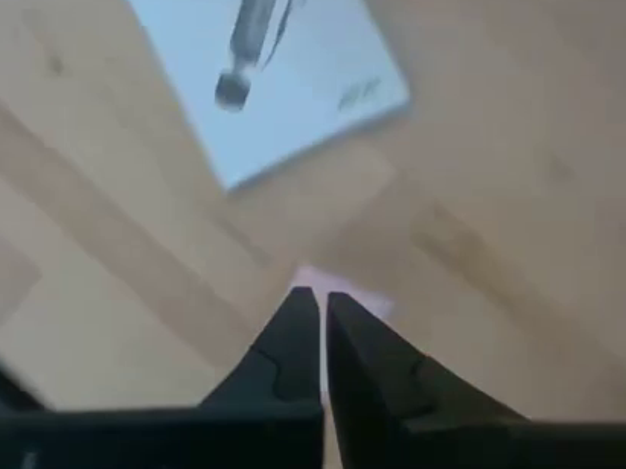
what is distance of pixel 313,172 to the camera
roughly 212 millimetres
what is distance of pixel 44,463 to the camera
roughly 35 millimetres
what is distance of pixel 584,277 to the camera
roughly 214 millimetres
what is distance of pixel 261,227 to the camera
roughly 215 millimetres
what is distance of pixel 514,51 to the camera
roughly 206 millimetres
